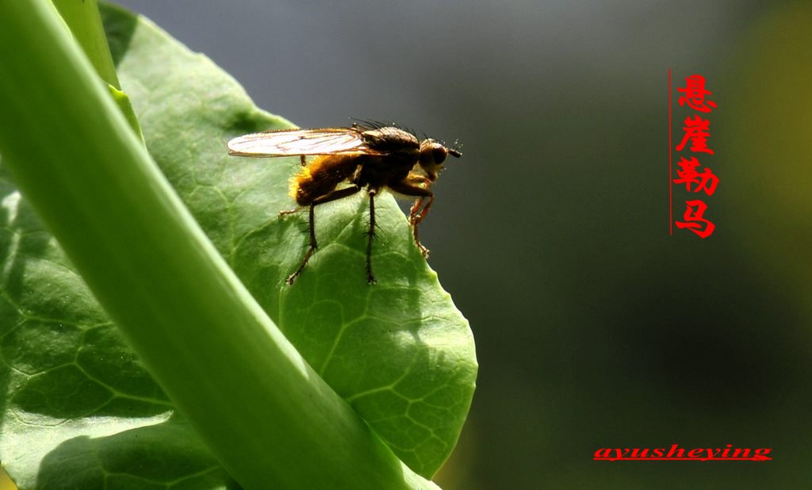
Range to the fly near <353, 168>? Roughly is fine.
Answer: Approx. 6cm
